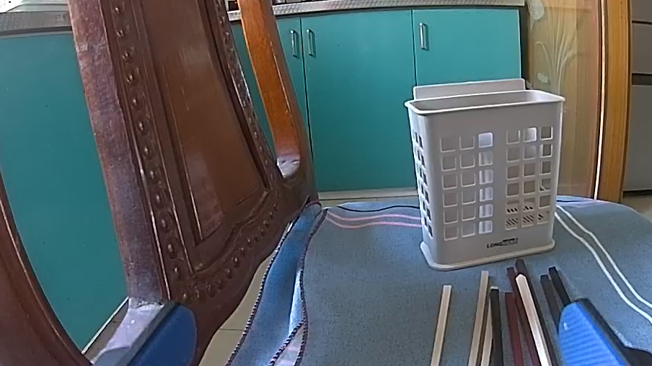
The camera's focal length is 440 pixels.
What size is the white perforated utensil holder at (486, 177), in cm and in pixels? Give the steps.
Physical size ~ 18.4 cm
Opposite edges: (482, 81), (497, 260)
Size in the image = sqrt((497 - 482)**2 + (260 - 81)**2) = 180 px
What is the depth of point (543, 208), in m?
0.410
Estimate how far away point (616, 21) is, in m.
1.096
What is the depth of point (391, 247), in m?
0.457
